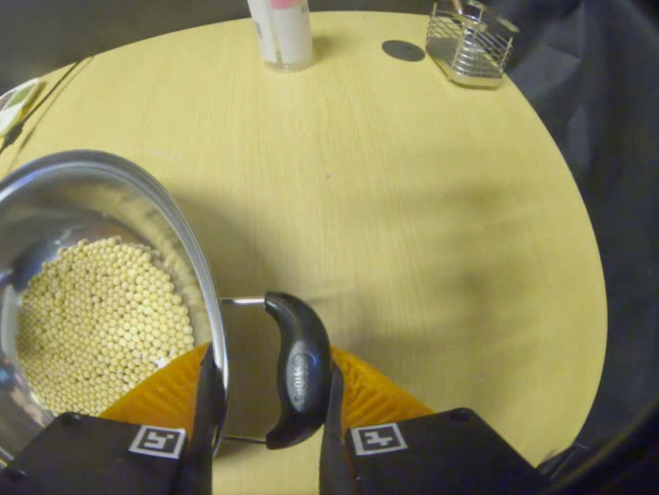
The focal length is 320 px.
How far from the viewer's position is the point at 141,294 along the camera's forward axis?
19.0 centimetres

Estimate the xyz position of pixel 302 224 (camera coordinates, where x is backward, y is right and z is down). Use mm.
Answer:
(-241, -21, -21)

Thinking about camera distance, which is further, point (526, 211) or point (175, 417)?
point (526, 211)

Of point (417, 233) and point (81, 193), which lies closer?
point (81, 193)

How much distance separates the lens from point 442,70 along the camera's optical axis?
1.026 ft

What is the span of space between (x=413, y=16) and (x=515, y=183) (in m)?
0.382

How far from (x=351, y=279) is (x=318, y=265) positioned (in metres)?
0.027

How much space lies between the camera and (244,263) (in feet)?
0.746

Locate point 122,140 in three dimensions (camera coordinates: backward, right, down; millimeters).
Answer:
(-264, -223, -132)

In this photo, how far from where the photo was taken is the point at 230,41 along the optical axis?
33.1 centimetres

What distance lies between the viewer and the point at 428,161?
268 mm

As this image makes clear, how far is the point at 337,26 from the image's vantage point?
1.147 feet

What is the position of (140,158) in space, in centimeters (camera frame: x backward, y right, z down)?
(-25.7, -18.7, -10.1)

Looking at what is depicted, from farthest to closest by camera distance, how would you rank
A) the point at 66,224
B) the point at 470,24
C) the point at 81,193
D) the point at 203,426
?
the point at 470,24, the point at 66,224, the point at 81,193, the point at 203,426

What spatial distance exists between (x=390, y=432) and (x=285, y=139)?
268 mm

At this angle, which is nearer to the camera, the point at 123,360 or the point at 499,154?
the point at 123,360

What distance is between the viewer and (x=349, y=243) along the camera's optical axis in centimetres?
23.7

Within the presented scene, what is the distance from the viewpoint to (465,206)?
254mm

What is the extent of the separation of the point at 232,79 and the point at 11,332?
1.276 feet

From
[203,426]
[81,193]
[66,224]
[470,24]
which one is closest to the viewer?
[203,426]

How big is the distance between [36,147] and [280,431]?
47.2 cm

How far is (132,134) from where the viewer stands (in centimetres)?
26.7

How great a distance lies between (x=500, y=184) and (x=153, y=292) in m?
0.318
